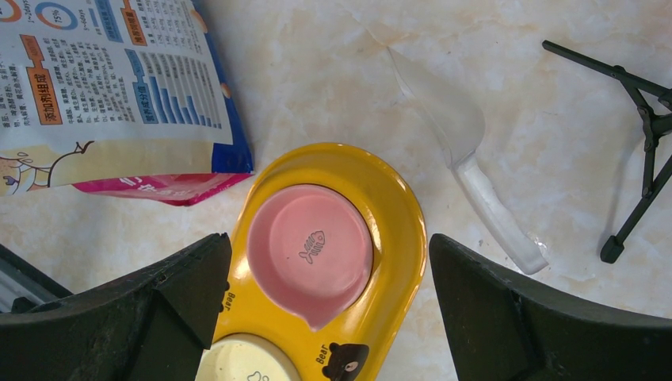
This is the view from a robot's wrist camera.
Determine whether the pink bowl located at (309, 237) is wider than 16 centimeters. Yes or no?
No
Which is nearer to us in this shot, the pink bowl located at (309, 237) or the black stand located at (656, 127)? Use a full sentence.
Checking the pink bowl located at (309, 237) against the black stand located at (656, 127), the one with less depth is the black stand.
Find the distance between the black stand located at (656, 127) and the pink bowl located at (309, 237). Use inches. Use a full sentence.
A string stretched from the black stand located at (656, 127) to the pink bowl located at (309, 237) would measure 12.0 inches.
